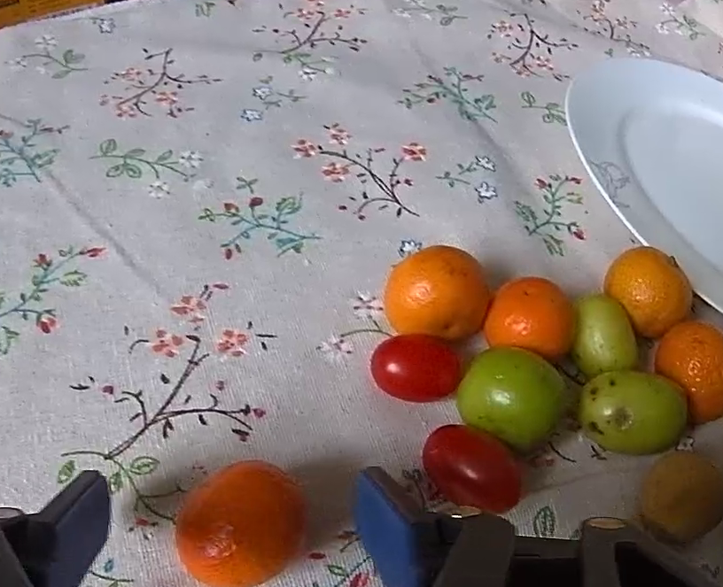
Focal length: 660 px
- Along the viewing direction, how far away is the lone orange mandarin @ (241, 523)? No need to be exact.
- Around 14 centimeters.
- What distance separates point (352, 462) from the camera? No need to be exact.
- Looks like 18 centimeters.
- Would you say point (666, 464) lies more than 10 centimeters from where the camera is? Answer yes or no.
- yes
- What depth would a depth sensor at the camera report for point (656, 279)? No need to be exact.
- It's about 21 centimeters away.
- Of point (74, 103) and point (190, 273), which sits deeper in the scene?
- Point (74, 103).
